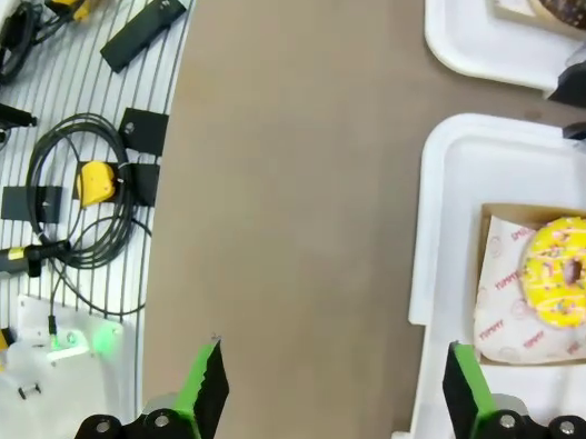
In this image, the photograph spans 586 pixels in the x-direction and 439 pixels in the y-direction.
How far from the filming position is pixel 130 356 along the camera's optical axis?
533mm

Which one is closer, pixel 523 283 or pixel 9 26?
pixel 523 283

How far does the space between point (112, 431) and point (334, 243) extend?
0.279m

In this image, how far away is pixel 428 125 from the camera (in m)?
0.342

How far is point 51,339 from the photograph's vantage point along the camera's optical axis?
506 millimetres

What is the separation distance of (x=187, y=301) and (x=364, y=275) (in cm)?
16.7

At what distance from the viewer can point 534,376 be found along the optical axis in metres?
0.298

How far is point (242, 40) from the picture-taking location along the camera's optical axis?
383 mm

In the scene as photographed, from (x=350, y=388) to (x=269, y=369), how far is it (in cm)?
7.5

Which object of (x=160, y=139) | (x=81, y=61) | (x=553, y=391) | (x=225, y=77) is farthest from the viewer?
(x=81, y=61)

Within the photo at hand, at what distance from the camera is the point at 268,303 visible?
357mm

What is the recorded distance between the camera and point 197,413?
0.340ft

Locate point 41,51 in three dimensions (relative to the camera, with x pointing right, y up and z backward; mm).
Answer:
(-471, 316, -613)

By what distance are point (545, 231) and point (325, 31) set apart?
27.2cm

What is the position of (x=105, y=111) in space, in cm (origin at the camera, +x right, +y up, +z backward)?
(-29.2, 16.9, -57.2)

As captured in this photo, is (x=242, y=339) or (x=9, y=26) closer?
(x=242, y=339)

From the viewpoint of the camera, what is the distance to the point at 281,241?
359 mm

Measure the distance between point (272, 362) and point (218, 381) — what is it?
0.770ft

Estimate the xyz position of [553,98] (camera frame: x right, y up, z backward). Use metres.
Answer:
(0.237, 0.115, -0.309)

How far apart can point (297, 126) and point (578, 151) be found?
0.256 meters

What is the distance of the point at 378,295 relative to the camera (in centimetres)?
34.0

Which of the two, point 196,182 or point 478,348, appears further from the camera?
point 196,182

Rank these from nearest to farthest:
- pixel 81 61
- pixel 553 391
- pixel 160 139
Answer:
pixel 553 391 < pixel 160 139 < pixel 81 61
